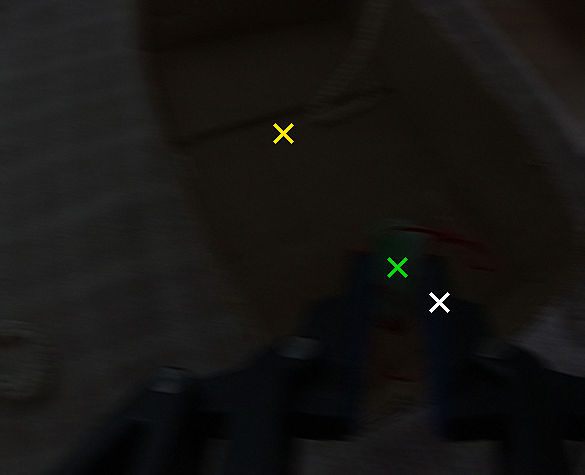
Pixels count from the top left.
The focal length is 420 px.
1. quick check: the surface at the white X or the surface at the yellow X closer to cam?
surface at the white X
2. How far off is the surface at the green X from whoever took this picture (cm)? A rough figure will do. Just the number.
12
